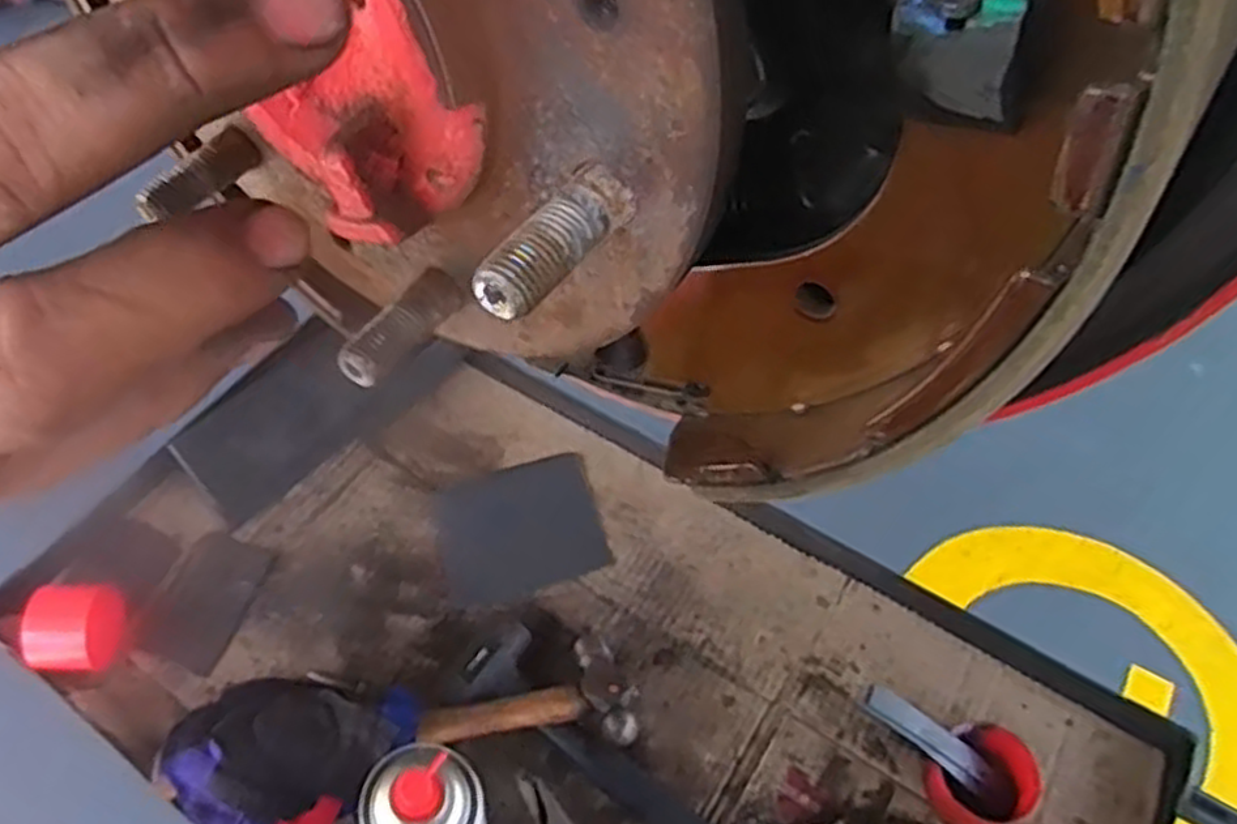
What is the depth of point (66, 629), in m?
0.688
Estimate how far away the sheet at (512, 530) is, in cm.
80.7
